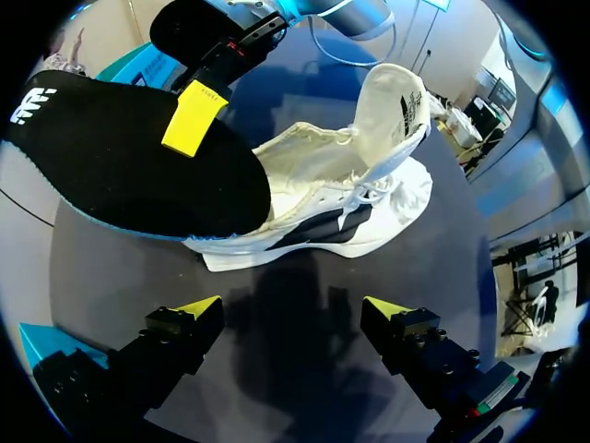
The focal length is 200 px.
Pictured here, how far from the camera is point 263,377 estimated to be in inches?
6.44

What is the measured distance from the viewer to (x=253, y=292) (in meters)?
0.195

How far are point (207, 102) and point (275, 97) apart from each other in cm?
27.4

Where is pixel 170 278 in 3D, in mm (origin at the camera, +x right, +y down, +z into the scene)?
(-148, 62, 194)

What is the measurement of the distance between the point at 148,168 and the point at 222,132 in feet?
0.166

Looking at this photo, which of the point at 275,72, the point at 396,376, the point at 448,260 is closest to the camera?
the point at 396,376

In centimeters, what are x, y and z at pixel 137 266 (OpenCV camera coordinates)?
(-20.7, 5.3, 19.4)

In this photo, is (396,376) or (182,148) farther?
(396,376)

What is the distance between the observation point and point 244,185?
0.373 ft

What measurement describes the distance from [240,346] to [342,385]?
0.125 m

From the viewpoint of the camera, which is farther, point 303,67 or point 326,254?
point 303,67

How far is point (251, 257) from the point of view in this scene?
18.7 centimetres

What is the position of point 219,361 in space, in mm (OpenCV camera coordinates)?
(-82, 150, 167)

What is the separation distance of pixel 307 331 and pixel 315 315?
0.067ft

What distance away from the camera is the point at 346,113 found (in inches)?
11.53

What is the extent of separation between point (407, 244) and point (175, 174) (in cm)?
25.1

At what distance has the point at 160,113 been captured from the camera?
0.074 meters

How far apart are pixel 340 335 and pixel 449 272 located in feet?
0.595

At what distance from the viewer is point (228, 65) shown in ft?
0.324

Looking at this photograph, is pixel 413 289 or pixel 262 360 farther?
pixel 413 289

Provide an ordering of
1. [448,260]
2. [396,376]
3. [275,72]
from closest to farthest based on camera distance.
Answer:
[396,376] < [448,260] < [275,72]

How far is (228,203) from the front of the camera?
0.344 feet

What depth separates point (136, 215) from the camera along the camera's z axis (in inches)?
2.69
